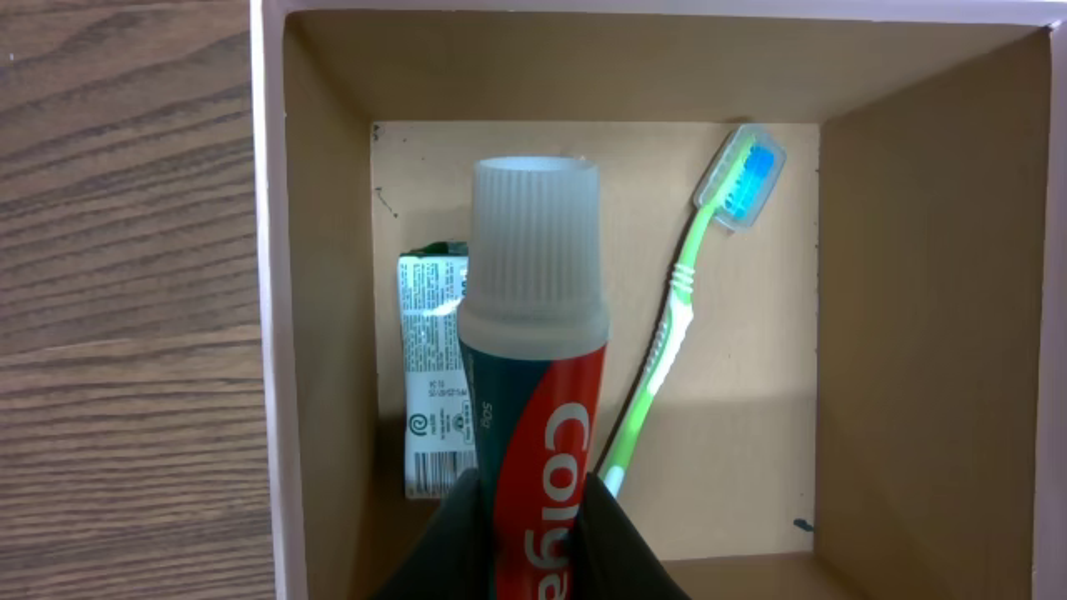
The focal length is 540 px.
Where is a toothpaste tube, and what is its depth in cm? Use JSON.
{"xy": [530, 309], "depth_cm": 6.4}
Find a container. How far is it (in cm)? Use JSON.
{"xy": [857, 415], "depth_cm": 20.2}
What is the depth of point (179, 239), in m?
0.20
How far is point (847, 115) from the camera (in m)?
0.20
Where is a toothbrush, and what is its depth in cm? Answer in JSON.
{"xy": [736, 189], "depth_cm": 21.4}
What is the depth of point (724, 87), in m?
0.17
